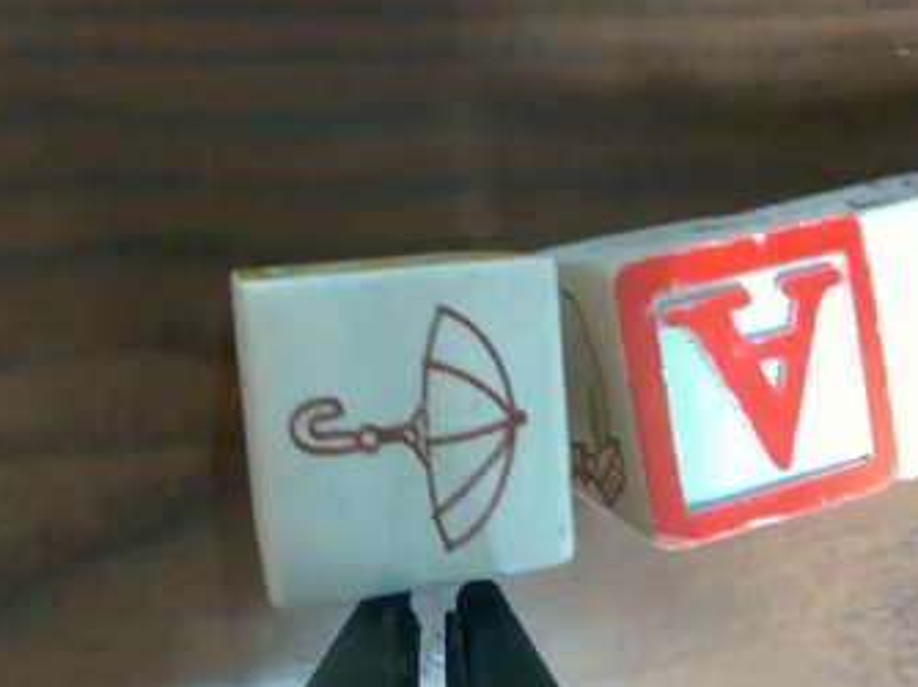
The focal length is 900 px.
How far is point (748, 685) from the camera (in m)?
0.128
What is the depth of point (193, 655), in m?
0.108
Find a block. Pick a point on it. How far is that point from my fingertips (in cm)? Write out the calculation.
Where the fingertips would meet: pixel (423, 628), depth: about 9.5 cm
Block: pixel (399, 350), depth: about 8.1 cm
Forward = object depth - fingertip depth = 8.1 - 9.5 = -1.4 cm
Right of the fingertips: about -0.2 cm
Down from the fingertips: about -3.0 cm
Distance = sqrt(forward^2 + right^2 + down^2) = sqrt((-1.4)^2 + (-0.2)^2 + (-3.0)^2) = 3.3 cm
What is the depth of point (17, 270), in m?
0.100
